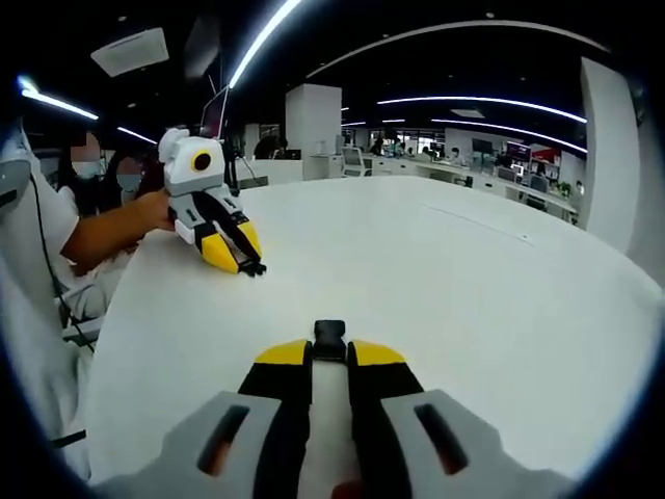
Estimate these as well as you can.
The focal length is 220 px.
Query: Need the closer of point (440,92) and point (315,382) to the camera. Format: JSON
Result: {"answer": "point (315,382)"}
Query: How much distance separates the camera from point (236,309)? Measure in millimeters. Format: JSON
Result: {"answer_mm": 161}
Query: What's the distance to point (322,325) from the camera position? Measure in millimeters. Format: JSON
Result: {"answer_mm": 139}
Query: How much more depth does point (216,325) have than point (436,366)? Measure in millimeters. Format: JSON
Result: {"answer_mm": 32}
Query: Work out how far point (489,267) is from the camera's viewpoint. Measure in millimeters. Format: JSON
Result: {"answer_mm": 214}
